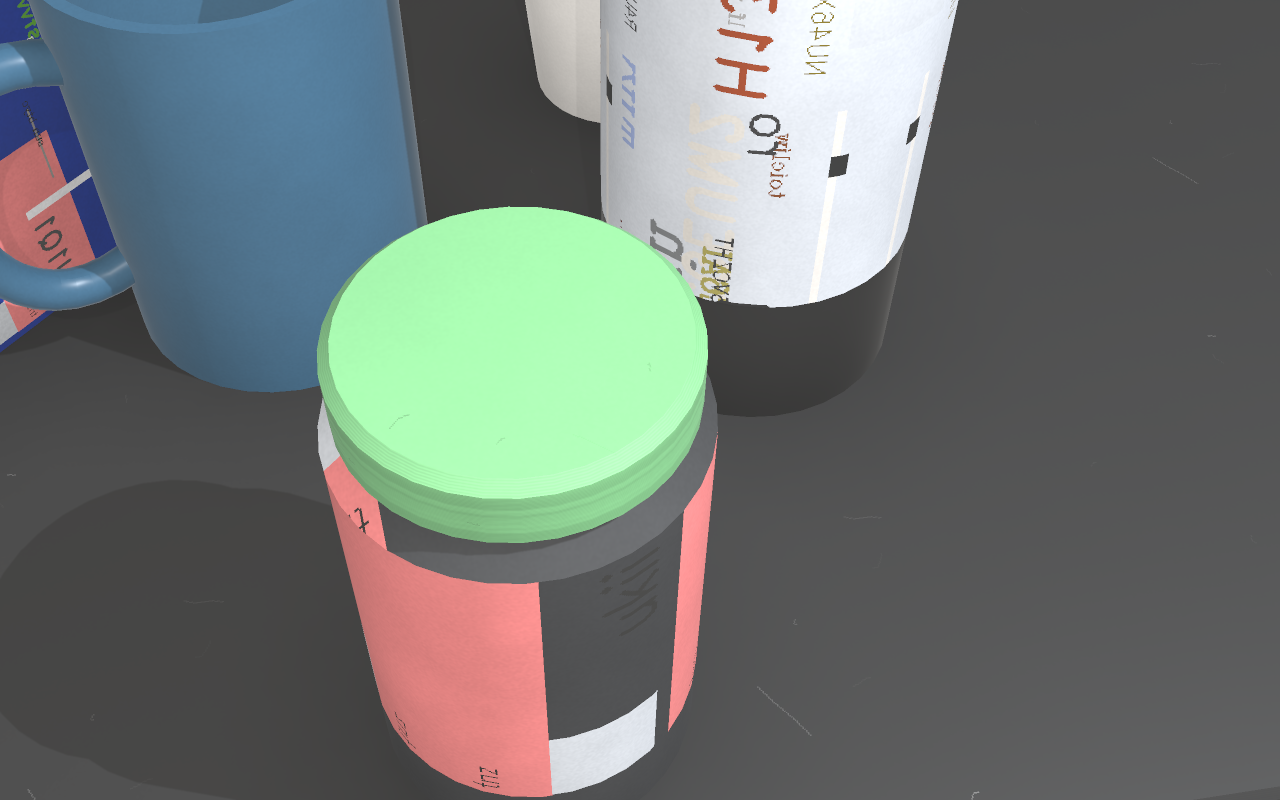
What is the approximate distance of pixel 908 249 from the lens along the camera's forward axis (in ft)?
1.32

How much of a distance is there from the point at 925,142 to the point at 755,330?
5.7cm

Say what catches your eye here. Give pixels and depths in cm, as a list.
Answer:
- jar (523,499): 20.3 cm

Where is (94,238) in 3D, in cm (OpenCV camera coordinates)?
(-14.3, -4.2, 38.1)

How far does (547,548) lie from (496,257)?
4.8cm

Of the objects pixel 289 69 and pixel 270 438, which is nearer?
pixel 289 69

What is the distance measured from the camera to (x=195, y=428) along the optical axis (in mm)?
358

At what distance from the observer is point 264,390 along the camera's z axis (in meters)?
0.36

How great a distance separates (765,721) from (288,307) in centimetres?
14.7

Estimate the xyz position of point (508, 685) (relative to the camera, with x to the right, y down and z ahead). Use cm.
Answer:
(-2.2, 4.7, 23.9)

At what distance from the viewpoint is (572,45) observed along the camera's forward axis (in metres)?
0.41

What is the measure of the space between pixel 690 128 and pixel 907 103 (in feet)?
0.15

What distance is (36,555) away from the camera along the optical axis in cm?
33.4

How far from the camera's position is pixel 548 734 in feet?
0.83

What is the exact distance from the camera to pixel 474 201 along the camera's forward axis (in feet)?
1.35

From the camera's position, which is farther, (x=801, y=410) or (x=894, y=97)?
(x=801, y=410)

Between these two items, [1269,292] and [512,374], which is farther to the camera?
[1269,292]

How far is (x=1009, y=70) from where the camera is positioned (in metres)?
0.46
